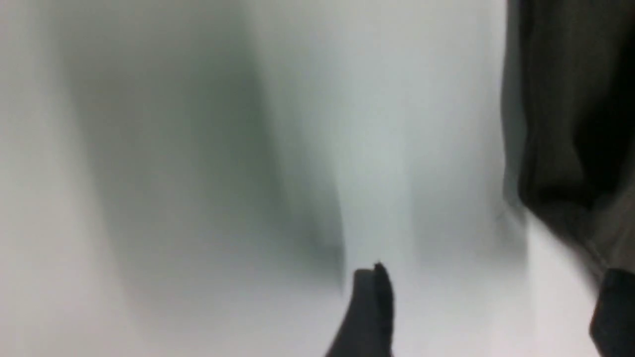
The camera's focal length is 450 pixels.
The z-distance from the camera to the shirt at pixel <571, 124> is 13.5 cm.
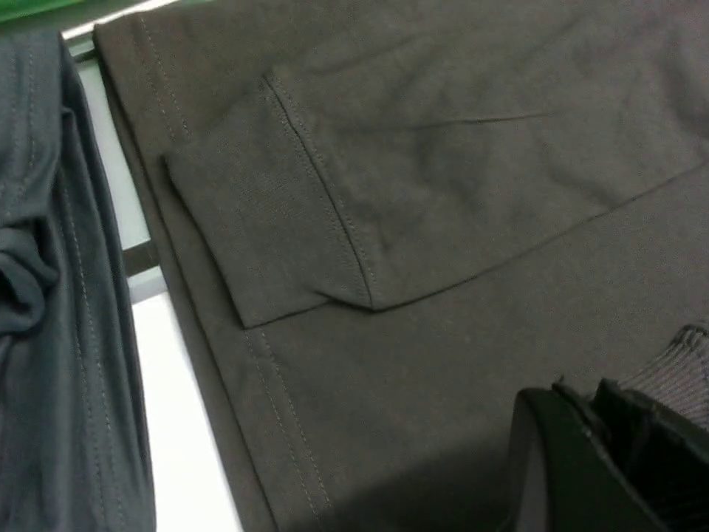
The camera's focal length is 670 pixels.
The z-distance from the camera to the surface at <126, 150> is 26.1 cm.
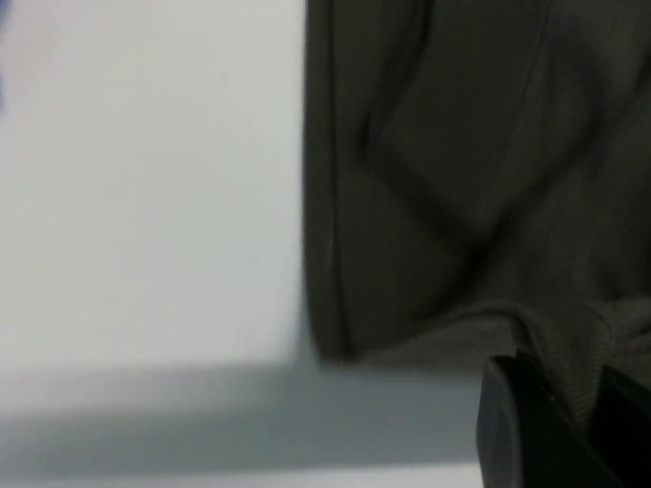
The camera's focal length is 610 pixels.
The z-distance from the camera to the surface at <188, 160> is 25.4 cm.
